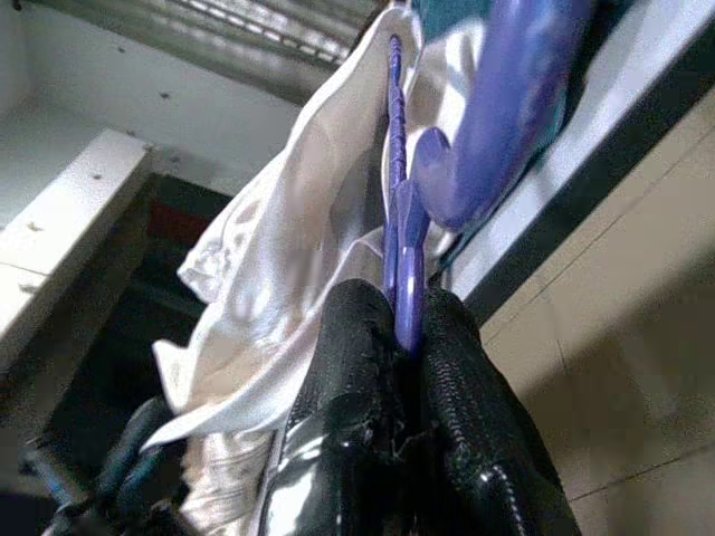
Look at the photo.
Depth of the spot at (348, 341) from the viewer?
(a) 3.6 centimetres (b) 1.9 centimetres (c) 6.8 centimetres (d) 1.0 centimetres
c
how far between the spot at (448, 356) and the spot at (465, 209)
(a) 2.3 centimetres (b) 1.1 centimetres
a
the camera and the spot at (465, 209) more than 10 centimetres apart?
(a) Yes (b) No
b
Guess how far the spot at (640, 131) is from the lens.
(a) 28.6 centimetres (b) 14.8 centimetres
b
